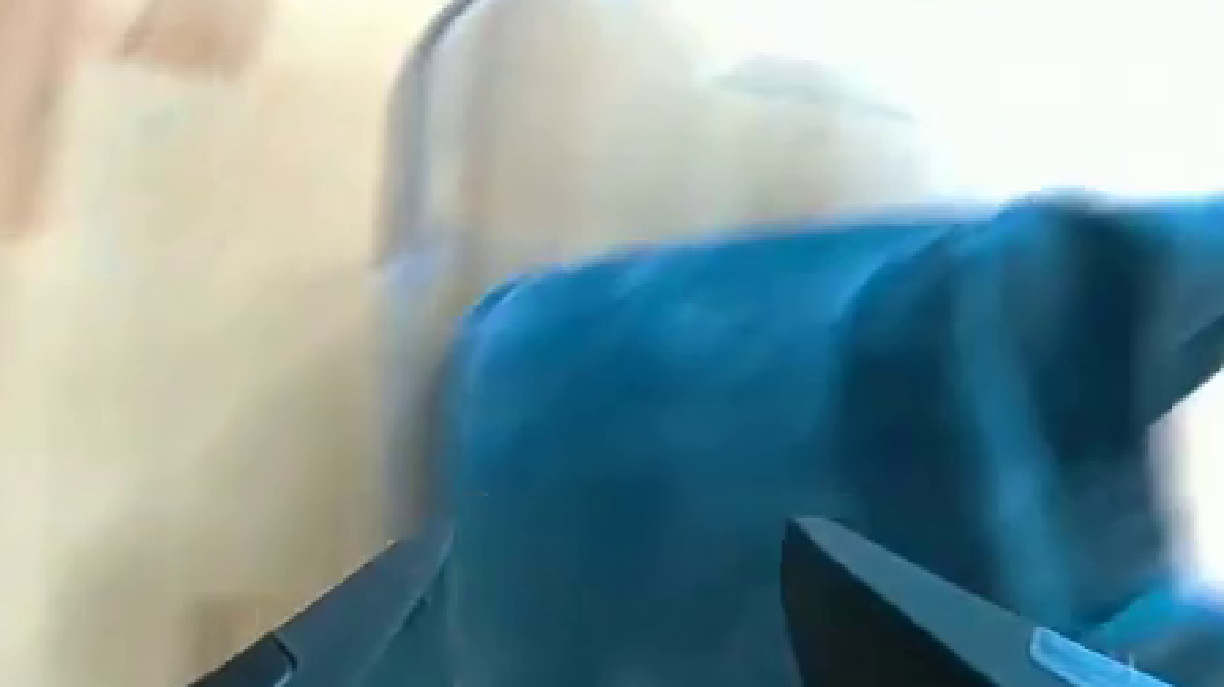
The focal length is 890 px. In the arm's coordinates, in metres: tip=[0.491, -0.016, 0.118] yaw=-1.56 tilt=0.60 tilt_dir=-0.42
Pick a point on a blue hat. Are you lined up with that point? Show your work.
Blue hat: pixel (832, 475)
Where the gripper would land if lowered vertically: (522, 576)
Error right in the picture ≈ 0.051 m
Error up in the picture ≈ 0.018 m
Picture right, in the arm's axes = (cos(yaw), sin(yaw)) = (cos(-1.56), sin(-1.56)) = (0.011, -1.000)
Picture up, in the arm's axes = (-sin(yaw), cos(yaw)) = (1.000, 0.011)
Move = error right · picture right + error up · picture up = 0.051 · (0.011, -1.000) + 0.018 · (1.000, 0.011) = (0.019, -0.051) m
New position = tip + move = (0.491, -0.016) + (0.019, -0.051) = (0.510, -0.067) m
Length of the move = √(0.019² + (-0.051)²) = 0.054 m
Lined up (within 0.02 m)? 0.054 ≥ 0.02, so no
